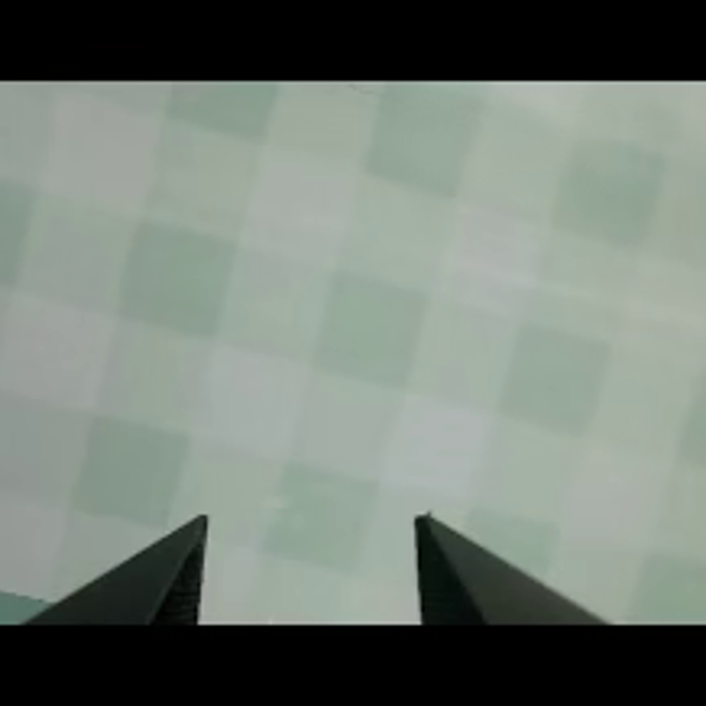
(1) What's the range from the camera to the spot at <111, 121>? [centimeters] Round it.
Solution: I'd say 30 cm.
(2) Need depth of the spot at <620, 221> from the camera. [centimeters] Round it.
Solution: Maybe 33 cm.
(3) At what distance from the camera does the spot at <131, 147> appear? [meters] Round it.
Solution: 0.30 m, roughly.
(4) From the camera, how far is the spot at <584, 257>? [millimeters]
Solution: 330 mm or so.
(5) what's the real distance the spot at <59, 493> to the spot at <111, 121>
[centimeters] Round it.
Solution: roughly 15 cm
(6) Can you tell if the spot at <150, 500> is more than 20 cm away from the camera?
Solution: yes
